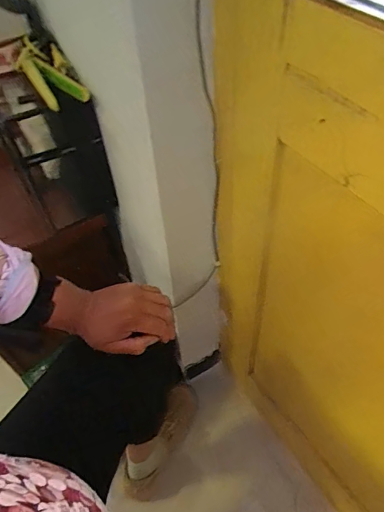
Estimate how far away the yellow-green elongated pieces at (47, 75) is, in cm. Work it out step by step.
Endpoints: (28, 37), (78, 100)
Actual span ≈ 12.9 cm
Apparent span = √((78 − 28)² + (100 − 37)²) = 80 px
Focal length ≈ 400 px
Depth = focal length × actual span / apparent span = 400 × 12.9 / 80 = 64.5 cm
